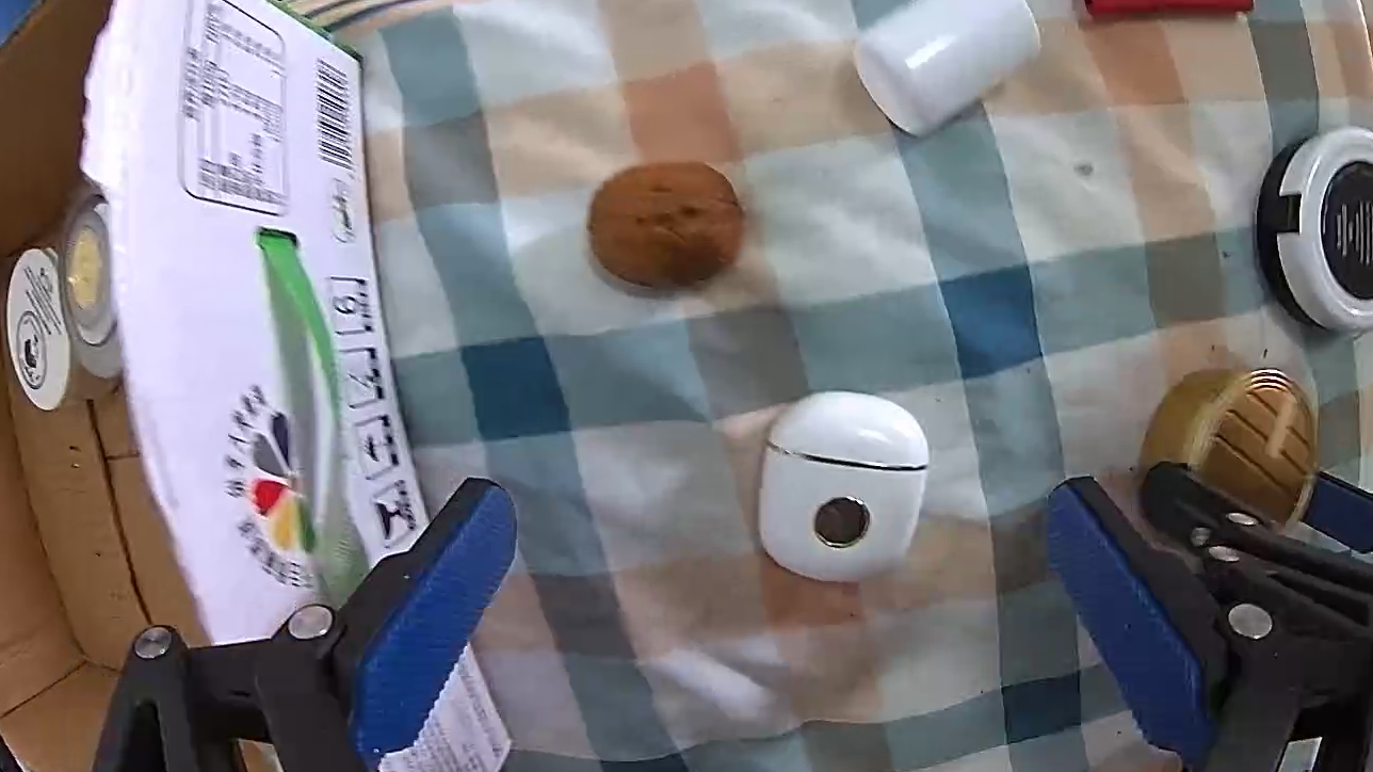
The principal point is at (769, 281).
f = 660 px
1. in camera coordinates (x right, y down, z forward), what is the position of the white cylinder? use cm.
[4.4, -5.9, 15.5]
2. Taking the camera as the origin, where is the brown walnut-like ball? Express it as x, y, z in cm along x right, y down, z forward.
[-2.7, -1.7, 16.0]
